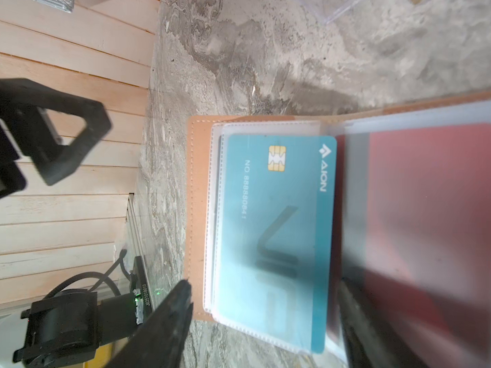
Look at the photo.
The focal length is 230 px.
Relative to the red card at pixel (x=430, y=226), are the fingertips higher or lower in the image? lower
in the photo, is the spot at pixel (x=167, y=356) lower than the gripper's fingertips yes
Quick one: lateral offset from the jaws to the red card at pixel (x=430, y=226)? 53 mm to the right
